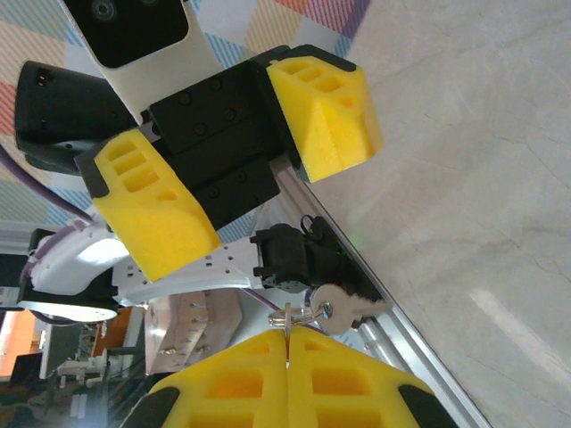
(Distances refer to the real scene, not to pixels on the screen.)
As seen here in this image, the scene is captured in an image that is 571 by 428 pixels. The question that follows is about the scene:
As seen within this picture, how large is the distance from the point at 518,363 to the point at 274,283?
0.899 feet

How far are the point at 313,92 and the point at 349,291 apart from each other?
42.6cm

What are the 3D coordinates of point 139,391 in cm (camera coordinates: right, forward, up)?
(-125.6, 308.2, -156.7)

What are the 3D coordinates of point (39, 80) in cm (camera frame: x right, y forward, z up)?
(-13.7, 19.7, 7.6)

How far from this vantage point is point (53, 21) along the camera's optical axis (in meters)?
0.461

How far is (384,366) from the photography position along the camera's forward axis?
70 mm

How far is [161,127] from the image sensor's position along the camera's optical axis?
156mm

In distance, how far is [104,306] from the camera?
0.422 meters

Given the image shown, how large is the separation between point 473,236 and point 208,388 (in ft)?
1.255

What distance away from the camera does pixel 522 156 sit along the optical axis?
0.345 meters

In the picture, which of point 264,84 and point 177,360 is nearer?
point 264,84

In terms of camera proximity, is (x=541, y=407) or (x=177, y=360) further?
(x=177, y=360)

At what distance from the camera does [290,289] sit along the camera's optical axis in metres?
0.488

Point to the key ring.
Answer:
[291,314]

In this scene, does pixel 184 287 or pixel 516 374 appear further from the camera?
pixel 184 287

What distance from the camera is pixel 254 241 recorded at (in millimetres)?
475

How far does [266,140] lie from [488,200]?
29.6 cm

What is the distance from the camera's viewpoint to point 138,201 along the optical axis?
103 mm
